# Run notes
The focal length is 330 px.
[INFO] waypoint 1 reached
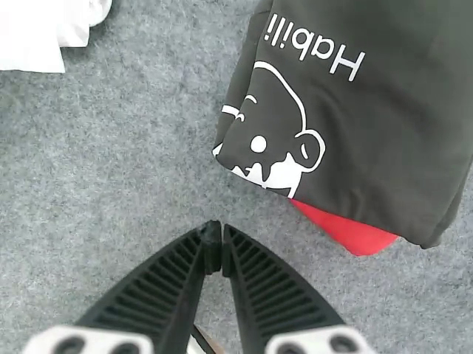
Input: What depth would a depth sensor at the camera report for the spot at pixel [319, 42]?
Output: 21.6 centimetres
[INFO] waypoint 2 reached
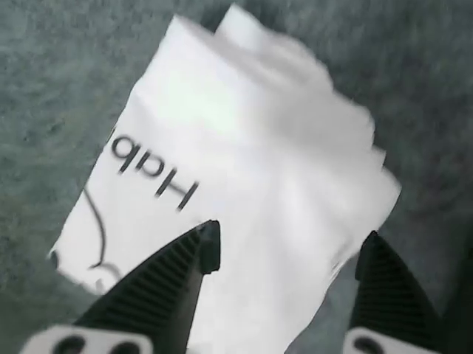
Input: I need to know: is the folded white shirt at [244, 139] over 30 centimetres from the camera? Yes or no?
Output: No
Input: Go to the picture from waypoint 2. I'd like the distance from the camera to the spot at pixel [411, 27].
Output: 17.6 centimetres
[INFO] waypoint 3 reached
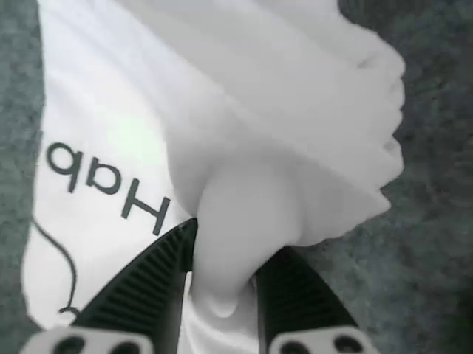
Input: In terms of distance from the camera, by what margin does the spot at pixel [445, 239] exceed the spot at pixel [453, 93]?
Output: 2.5 centimetres
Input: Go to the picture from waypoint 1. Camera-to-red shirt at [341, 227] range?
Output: 24.6 centimetres
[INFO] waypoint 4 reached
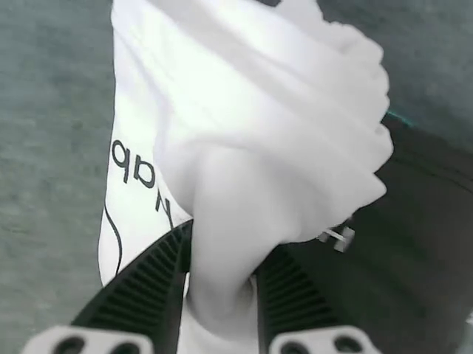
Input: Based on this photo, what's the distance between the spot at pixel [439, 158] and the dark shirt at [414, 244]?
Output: 5.3 centimetres
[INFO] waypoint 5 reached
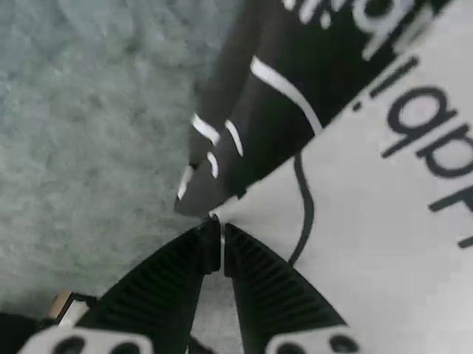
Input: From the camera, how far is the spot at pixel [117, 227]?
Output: 20.0 centimetres
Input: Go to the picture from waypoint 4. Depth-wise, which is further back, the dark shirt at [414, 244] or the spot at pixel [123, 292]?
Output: The dark shirt at [414, 244]
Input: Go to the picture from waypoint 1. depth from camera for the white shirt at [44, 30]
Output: 23.3 centimetres
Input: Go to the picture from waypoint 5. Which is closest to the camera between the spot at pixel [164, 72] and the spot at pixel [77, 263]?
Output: The spot at pixel [164, 72]
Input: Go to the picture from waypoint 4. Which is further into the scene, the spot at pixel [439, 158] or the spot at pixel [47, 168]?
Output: The spot at pixel [47, 168]
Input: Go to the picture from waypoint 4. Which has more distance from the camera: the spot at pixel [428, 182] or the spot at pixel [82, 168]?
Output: The spot at pixel [82, 168]
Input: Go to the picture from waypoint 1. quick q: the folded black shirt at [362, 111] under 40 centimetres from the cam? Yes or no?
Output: Yes
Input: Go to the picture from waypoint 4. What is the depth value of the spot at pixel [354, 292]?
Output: 21.1 centimetres
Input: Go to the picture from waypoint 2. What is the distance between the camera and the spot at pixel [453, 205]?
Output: 18.6 centimetres
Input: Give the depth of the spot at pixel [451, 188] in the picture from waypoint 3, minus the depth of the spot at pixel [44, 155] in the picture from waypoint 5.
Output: -2.8 centimetres
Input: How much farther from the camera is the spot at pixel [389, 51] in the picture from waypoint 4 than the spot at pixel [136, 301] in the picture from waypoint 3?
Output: 13.8 centimetres
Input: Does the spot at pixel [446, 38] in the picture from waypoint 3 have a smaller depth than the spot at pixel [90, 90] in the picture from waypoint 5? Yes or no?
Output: Yes
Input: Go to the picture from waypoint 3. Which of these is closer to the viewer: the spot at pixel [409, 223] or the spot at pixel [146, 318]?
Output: The spot at pixel [146, 318]
